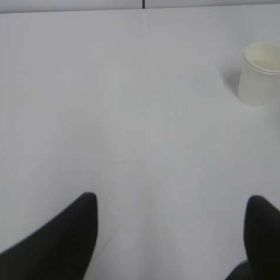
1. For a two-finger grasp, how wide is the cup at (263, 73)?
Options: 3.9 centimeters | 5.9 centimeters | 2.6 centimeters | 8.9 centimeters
5.9 centimeters
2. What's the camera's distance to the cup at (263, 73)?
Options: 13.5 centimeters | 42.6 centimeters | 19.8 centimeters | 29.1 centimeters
42.6 centimeters
